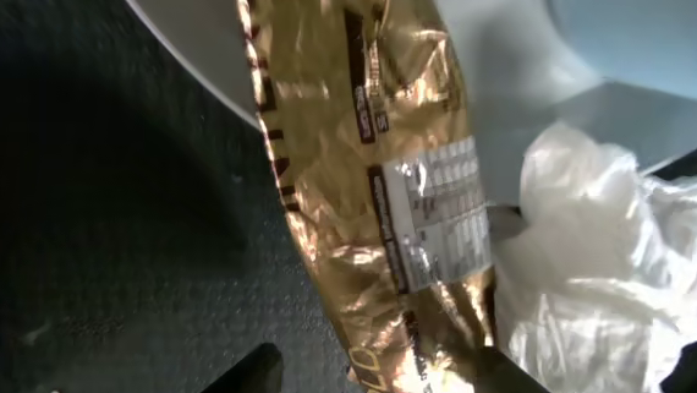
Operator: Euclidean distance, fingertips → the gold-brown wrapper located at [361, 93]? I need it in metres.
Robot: My estimate: 0.062 metres.
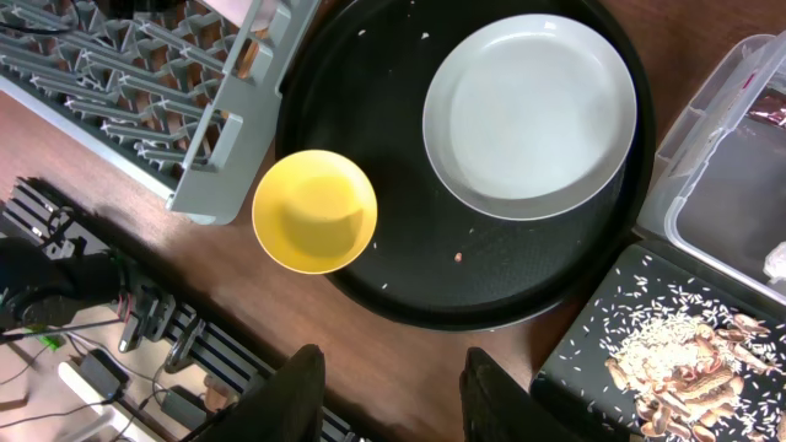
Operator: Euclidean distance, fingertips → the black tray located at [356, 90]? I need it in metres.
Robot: My estimate: 0.376 metres.
